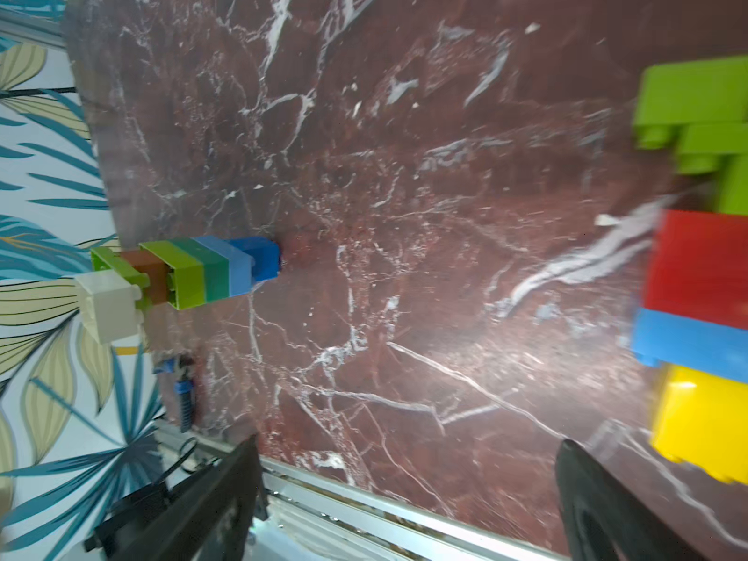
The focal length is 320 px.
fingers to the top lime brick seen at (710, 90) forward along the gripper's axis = 6.5 cm.
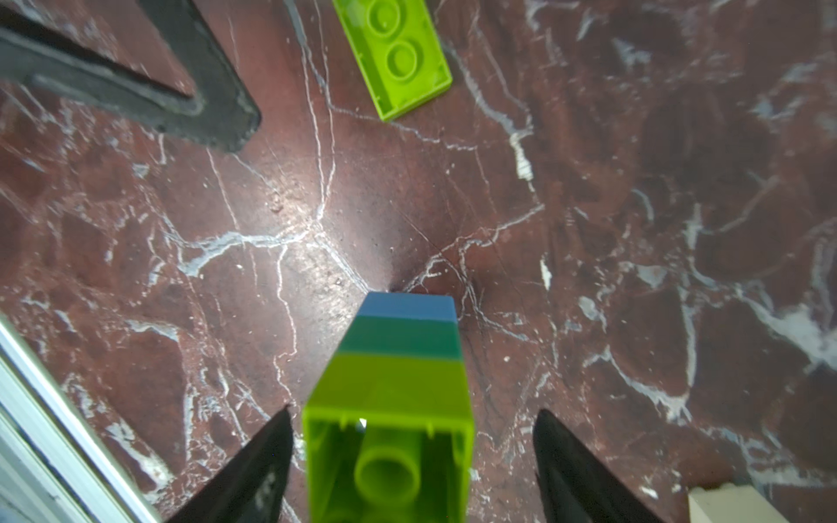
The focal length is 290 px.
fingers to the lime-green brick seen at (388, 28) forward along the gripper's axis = 8.1 cm.
